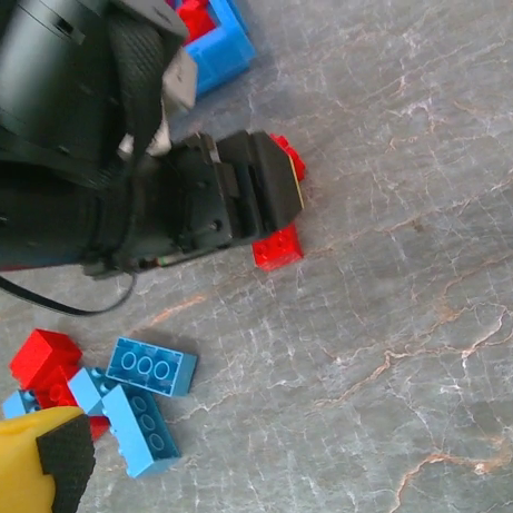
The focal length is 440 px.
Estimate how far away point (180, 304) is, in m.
0.357
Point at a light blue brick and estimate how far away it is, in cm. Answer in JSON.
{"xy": [90, 384], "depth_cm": 32.4}
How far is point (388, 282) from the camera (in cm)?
30.3
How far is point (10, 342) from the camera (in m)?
0.410
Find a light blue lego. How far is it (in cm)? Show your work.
Location: (139, 364)
Edges: (146, 388), (157, 346)
Span in pixels = √((157 - 146)² + (388 - 346)²) = 43 px
Physical span ≈ 3.2 cm
Distance from the camera = focal length · physical span / span in pixels = 440 · 3.2 / 43 = 32.7 cm
